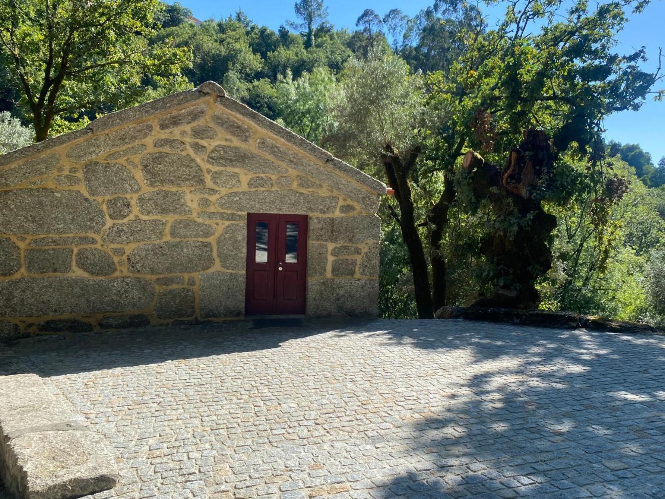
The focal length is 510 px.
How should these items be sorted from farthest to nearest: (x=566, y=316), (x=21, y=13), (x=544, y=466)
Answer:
1. (x=21, y=13)
2. (x=566, y=316)
3. (x=544, y=466)

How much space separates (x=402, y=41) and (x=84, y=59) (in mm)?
55280

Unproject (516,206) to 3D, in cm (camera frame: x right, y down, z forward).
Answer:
(348, -81, 956)

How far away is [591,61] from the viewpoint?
11.8 meters

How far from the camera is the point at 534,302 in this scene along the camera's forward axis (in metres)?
9.86

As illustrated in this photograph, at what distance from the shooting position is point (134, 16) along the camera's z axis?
1318 cm

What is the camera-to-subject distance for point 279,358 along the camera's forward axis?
6.12m

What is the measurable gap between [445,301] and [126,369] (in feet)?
38.7

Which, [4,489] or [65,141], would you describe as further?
[65,141]

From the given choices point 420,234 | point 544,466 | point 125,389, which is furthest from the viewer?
point 420,234

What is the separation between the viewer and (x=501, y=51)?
13.5m

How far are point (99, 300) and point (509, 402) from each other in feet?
18.5

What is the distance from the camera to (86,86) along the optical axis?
14452mm

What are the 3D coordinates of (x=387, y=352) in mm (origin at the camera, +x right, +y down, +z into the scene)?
(697, 1303, 6420)

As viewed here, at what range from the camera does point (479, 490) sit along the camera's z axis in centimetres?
309

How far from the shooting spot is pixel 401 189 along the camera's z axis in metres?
15.0

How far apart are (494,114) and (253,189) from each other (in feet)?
25.2

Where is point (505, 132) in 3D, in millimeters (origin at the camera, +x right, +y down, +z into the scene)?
(4415, -2969, 12896)

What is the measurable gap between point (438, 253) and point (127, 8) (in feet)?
34.6

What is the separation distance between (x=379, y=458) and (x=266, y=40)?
69.6 meters

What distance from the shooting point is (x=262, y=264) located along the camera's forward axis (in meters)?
8.21

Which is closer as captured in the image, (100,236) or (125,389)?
(125,389)
